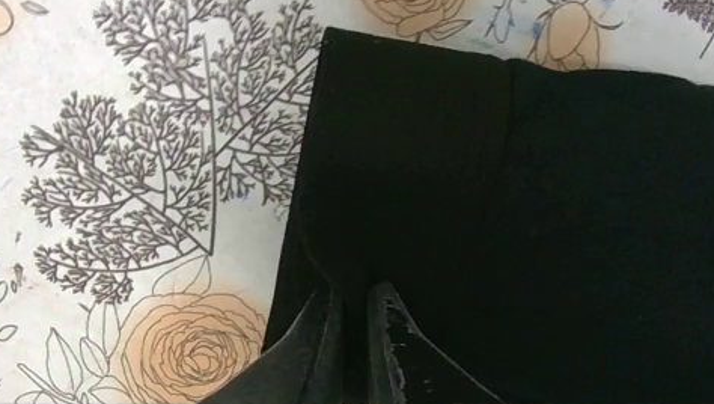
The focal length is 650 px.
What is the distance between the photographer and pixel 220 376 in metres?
0.163

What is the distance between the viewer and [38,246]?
0.149 m

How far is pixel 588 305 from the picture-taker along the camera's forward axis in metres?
0.155

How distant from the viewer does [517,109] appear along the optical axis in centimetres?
14.5

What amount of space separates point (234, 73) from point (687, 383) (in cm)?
13.5

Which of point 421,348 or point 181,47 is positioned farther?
point 181,47

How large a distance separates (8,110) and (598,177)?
133 millimetres

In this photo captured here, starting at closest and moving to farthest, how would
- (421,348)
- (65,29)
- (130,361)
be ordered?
1. (421,348)
2. (65,29)
3. (130,361)

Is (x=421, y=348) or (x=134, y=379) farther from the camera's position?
(x=134, y=379)

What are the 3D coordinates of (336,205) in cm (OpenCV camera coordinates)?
(-0.4, 0.1, 14.4)

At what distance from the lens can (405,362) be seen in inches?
3.74

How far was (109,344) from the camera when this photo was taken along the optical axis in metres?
0.157

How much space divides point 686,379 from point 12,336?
0.546 ft

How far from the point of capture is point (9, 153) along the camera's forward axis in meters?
0.143

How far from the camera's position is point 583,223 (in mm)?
151

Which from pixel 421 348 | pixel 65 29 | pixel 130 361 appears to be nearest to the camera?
pixel 421 348

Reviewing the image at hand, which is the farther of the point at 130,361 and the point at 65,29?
the point at 130,361

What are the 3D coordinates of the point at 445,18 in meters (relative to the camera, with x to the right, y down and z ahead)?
(0.020, -0.041, 0.148)

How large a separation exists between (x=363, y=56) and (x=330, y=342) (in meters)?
0.064

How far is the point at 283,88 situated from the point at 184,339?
66 millimetres

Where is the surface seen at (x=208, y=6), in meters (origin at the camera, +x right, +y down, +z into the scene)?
(-0.032, -0.042, 0.141)

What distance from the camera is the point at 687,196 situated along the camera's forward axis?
154 mm
